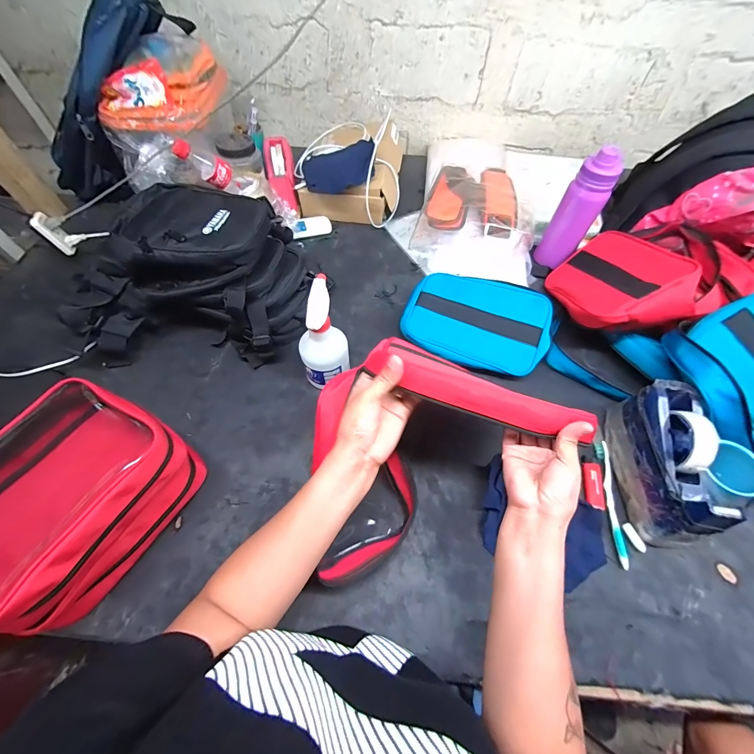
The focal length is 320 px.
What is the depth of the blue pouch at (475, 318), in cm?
60.9
